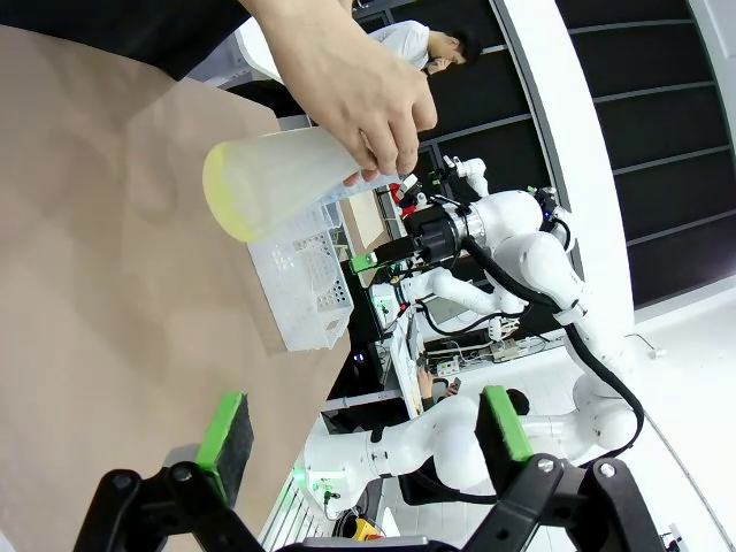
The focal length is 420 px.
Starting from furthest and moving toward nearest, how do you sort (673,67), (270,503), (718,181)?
(718,181)
(673,67)
(270,503)

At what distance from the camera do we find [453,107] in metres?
4.153

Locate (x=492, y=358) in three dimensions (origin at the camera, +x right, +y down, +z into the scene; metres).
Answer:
(1.525, 0.894, 4.801)

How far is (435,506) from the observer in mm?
2805

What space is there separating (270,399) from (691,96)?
210.40 inches

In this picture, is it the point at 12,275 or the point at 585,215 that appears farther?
the point at 585,215

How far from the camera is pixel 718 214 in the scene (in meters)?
3.785

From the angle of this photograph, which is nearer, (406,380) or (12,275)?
(12,275)

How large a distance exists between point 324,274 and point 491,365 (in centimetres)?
434.7

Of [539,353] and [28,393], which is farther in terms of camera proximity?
[539,353]

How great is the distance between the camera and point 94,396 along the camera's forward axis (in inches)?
10.87

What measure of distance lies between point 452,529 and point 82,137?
3.047m

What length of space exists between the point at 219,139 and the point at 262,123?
0.238 m

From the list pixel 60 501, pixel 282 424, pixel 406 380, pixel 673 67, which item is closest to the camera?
pixel 60 501

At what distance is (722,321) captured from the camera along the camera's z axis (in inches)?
140.30

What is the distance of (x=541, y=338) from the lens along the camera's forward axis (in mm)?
4621

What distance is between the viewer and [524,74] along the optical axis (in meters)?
3.774

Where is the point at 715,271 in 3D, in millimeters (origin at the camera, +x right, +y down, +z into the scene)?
(4550, -156, 4035)

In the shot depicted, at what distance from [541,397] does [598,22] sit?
4077 mm

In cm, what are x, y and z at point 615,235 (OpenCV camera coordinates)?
(277.1, -54.1, 402.5)

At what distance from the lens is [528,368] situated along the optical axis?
172.58 inches

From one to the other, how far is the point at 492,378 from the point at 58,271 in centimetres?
463.4

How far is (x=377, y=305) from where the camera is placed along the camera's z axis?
1.978 m
